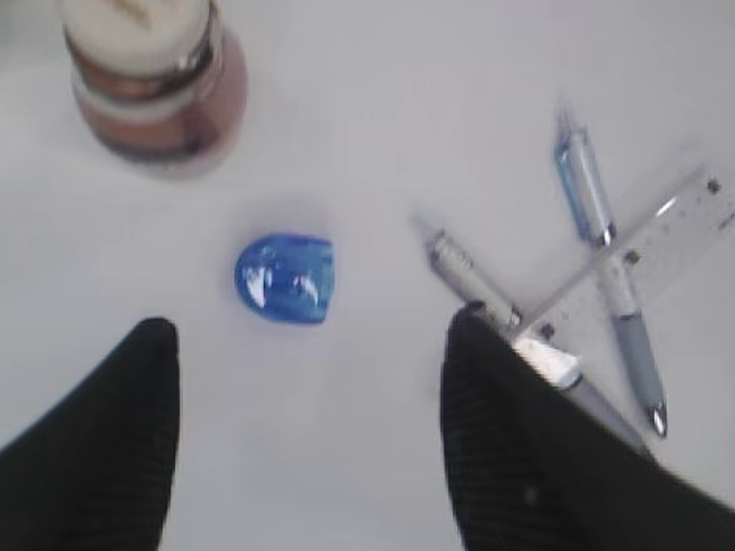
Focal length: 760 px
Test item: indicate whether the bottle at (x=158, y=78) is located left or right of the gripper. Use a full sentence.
Aligning the TCP with the bottle at (x=158, y=78) requires a shift to the left.
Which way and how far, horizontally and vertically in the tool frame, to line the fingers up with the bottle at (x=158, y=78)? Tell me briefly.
It's 1.4 inches left and 1.1 inches up.
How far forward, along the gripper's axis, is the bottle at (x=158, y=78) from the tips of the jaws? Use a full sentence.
Measured along the approach axis, the fingertips are short of the bottle at (x=158, y=78) by 3.0 inches.
